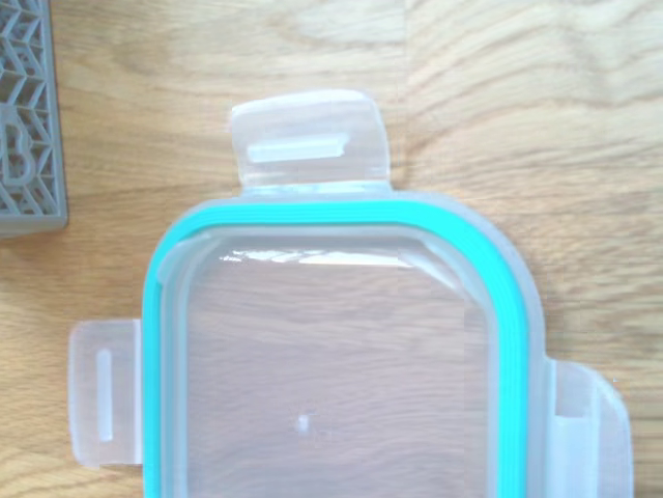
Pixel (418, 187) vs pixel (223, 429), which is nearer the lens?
Pixel (418, 187).

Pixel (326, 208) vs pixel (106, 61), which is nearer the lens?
Pixel (326, 208).

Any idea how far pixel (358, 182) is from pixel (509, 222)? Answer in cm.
Around 4.3cm.

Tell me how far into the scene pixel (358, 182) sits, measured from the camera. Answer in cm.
Around 17.3cm.

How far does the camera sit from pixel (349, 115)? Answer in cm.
Around 17.2cm.

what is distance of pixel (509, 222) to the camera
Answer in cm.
Around 15.3cm.

